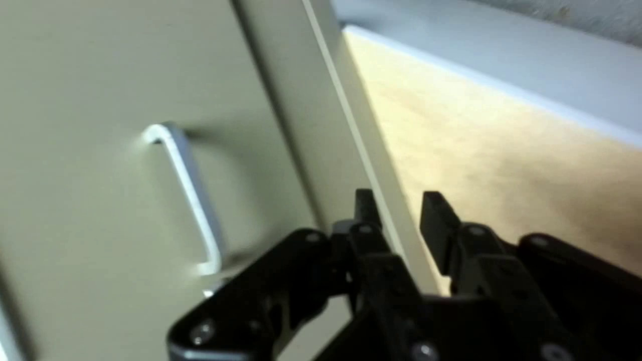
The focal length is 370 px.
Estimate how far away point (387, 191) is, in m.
0.35
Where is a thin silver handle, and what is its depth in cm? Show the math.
Pixel: (163, 133)
Opposite edges: (159, 123), (219, 269)
Apparent size = sqrt((219 - 159)^2 + (269 - 123)^2) = 158 px
Actual size: about 9.0 cm
Depth = focal length * actual size / apparent size = 370 * 9.0 / 158 = 21.1 cm
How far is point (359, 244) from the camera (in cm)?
11.7
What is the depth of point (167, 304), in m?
0.21
